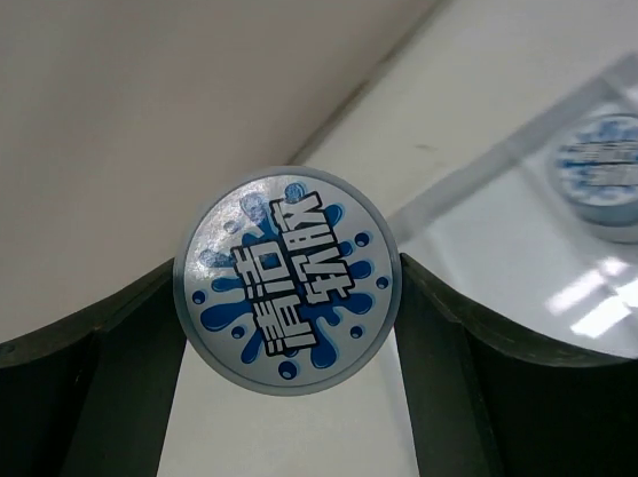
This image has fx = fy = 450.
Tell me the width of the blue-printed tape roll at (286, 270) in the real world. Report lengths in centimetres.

6.1

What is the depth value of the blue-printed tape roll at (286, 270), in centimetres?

12.2

